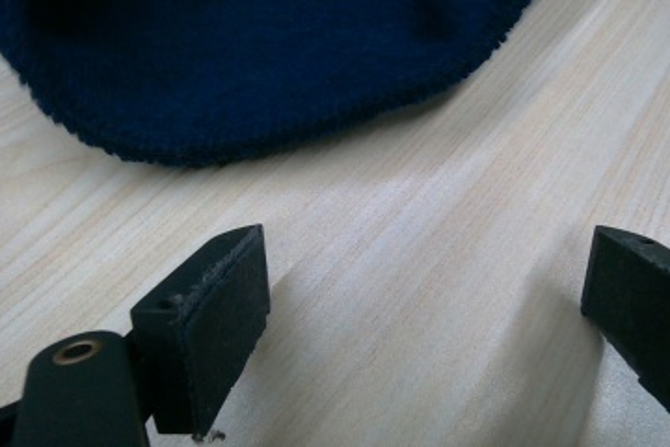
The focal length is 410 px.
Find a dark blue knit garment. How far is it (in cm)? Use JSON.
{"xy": [187, 82], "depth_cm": 13.3}
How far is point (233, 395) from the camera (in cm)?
9.4
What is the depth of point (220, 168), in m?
0.123
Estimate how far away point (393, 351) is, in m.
0.099
